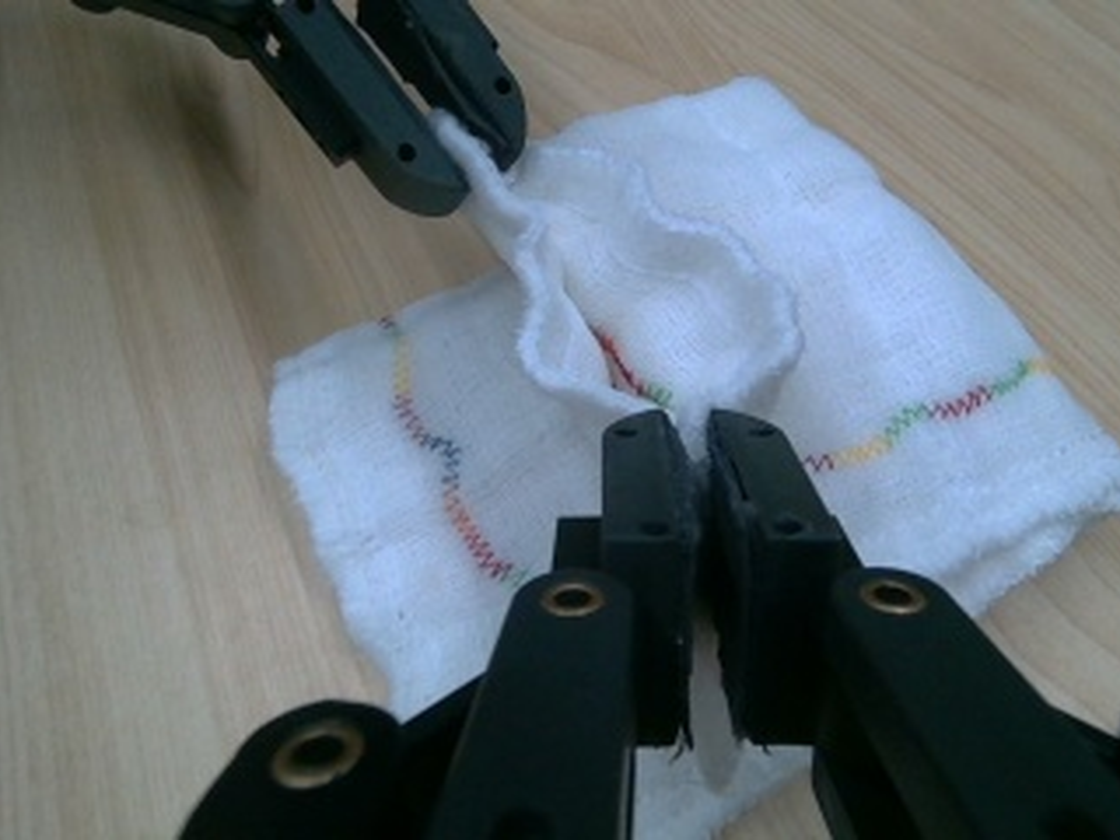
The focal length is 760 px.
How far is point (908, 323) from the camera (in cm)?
14.4
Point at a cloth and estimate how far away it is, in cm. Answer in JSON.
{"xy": [722, 278], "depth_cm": 11.4}
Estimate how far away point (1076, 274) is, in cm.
20.9
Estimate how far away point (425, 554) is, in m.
0.15
